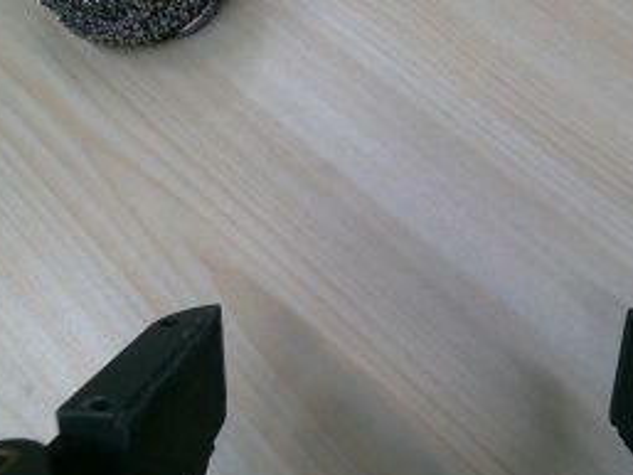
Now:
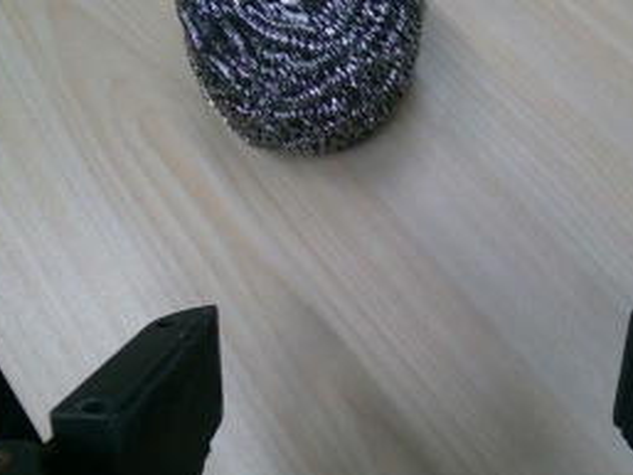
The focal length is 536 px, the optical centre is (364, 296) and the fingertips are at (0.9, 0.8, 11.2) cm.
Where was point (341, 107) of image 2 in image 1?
out of view
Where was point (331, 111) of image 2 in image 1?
out of view
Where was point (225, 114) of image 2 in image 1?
[56, 12]
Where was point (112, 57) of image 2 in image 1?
out of view
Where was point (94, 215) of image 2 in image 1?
out of view
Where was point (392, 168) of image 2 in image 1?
[234, 50]
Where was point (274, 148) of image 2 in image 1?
[111, 41]
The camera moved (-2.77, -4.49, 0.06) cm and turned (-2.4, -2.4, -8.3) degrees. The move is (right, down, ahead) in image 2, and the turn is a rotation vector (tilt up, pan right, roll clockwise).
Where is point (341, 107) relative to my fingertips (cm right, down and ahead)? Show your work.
In image 1: out of view, so can't triangulate
Depth ≈ 12.2 cm
Right of the camera = (x - centre x) × depth / focal length = (341 - 364) × 12.2 / 536 = -0.5 cm
Down from the camera = (y - centre y) × depth / focal length = (107 - 296) × 12.2 / 536 = -4.3 cm
Offset = (right, down, depth) - fingertips = (-0.5, -4.3, 12.2) - (0.9, 0.8, 11.2) = (-1.4, -5.1, 1.0) cm
Would the fingertips close on that exact spot? no
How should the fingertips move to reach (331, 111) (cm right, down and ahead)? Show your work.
In image 1: out of view, so can't triangulate
Depth ≈ 12.3 cm
Right of the camera = (x - centre x) × depth / focal length = (331 - 364) × 12.3 / 536 = -0.8 cm
Down from the camera = (y - centre y) × depth / focal length = (111 - 296) × 12.3 / 536 = -4.2 cm
Offset = (right, down, depth) - fingertips = (-0.8, -4.2, 12.3) - (0.9, 0.8, 11.2) = (-1.7, -5.0, 1.1) cm
Would the fingertips close on that exact spot? no
